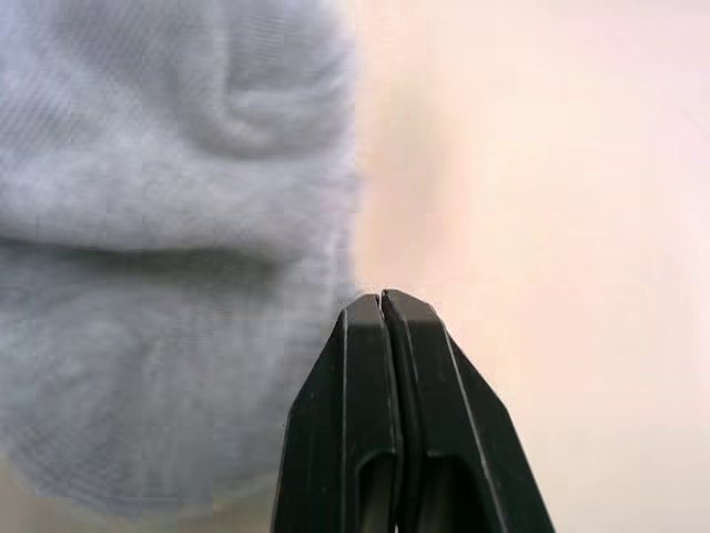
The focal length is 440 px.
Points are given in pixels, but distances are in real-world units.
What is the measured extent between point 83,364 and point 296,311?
0.038m

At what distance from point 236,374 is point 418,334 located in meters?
0.034

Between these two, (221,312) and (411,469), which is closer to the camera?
(411,469)

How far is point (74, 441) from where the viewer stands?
0.072 m

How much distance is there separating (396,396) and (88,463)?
5.2 centimetres

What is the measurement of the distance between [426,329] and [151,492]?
53 millimetres

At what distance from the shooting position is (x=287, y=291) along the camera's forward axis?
0.287 ft

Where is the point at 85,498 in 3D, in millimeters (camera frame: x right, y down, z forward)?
(-43, 38, 70)

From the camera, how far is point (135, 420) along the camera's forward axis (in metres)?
0.074

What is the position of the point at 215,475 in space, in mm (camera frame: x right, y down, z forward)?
(-24, 36, 74)

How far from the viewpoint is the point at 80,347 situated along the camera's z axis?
7.5 cm

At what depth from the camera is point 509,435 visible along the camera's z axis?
0.197 ft

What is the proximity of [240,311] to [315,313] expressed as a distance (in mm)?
15

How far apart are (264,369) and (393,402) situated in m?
0.030

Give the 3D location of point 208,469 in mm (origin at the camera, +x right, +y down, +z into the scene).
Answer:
(-25, 35, 75)

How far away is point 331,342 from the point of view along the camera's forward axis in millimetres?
75

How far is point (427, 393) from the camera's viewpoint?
62mm

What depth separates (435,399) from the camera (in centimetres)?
6.1

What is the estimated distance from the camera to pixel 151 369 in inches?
3.03
